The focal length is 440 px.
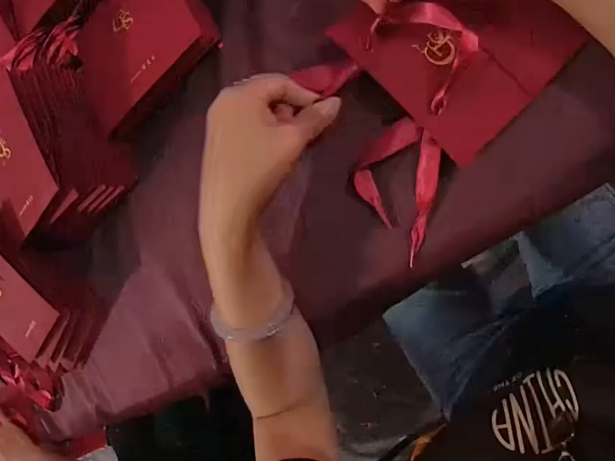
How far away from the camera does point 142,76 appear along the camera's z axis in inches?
13.57

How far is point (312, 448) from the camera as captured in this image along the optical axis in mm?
312

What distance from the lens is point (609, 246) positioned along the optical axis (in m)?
0.429

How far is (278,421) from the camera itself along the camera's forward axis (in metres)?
0.332

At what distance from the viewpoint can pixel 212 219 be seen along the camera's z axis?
0.272 m

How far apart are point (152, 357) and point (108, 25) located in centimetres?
34.7

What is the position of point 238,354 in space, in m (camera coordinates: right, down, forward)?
(-0.052, 0.092, 0.315)

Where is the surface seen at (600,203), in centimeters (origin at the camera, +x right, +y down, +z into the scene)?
(36.1, -3.0, 45.2)

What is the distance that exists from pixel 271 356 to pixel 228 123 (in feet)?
0.557

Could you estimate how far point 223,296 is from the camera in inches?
11.46

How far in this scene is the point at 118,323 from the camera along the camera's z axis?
459mm

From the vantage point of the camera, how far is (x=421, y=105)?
27.7cm

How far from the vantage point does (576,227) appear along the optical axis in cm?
45.8

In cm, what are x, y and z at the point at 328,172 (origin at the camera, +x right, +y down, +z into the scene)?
(1.5, -4.4, 32.7)

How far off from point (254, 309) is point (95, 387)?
0.369m

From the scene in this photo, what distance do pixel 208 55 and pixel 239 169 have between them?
0.146 metres
